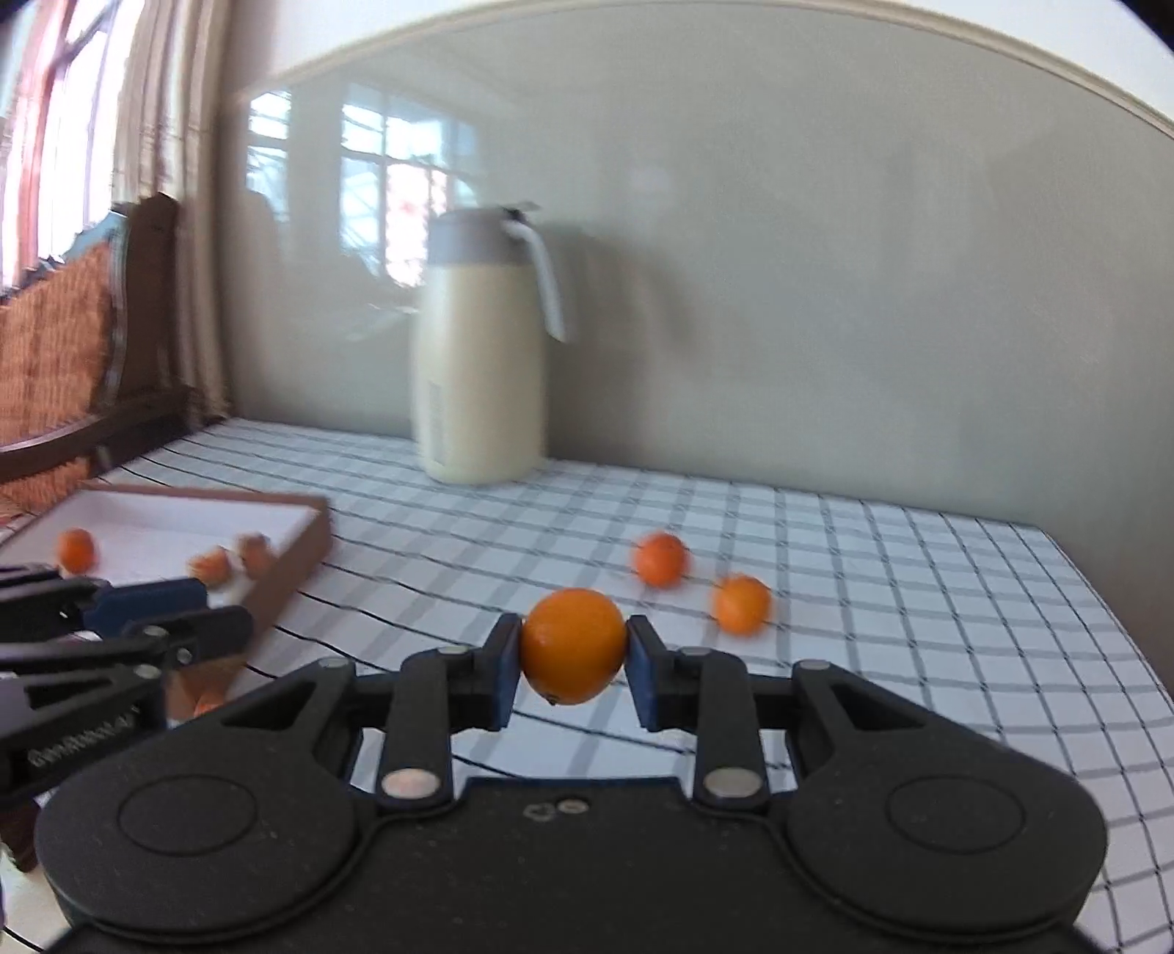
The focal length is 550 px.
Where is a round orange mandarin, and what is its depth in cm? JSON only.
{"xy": [574, 646], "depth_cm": 12.9}
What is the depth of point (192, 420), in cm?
78.2
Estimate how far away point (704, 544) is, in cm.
44.6
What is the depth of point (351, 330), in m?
0.70
